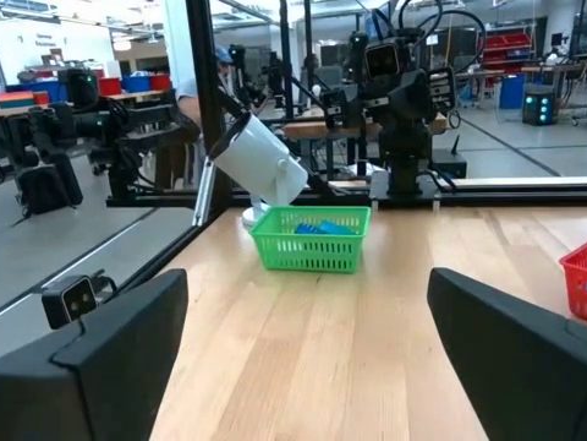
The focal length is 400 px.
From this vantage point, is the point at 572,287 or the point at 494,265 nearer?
the point at 572,287

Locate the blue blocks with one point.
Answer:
(308, 228)

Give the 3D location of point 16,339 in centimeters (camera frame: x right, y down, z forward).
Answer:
(-128.7, 55.4, 177.6)

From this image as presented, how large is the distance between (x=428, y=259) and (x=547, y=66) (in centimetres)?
519.1

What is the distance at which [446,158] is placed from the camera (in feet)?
8.395

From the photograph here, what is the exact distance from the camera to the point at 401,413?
30.1 centimetres

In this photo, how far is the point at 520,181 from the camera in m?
0.786

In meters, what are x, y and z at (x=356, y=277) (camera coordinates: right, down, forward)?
(0.078, 0.071, 0.501)

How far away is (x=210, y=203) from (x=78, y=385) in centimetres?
71.9

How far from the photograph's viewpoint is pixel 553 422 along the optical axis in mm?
68

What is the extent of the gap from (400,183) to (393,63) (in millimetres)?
236

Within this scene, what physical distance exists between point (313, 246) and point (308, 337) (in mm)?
138

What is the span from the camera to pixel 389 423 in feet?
0.961

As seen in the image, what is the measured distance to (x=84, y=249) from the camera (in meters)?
2.674

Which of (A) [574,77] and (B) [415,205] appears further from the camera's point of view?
(A) [574,77]

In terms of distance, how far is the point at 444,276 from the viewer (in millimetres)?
101

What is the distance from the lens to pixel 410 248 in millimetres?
571

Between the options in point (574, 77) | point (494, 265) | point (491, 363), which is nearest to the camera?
point (491, 363)
